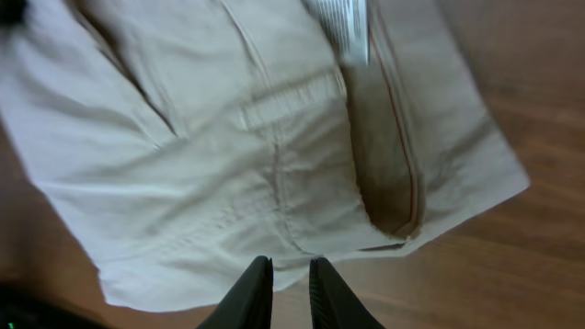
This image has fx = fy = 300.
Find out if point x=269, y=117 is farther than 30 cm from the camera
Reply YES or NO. NO
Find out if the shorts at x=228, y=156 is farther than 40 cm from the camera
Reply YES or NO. NO
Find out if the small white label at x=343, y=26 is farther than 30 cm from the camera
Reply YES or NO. NO
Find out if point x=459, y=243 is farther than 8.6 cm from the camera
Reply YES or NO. YES
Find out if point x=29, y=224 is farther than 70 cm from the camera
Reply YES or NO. NO
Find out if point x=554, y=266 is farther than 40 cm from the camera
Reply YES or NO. NO
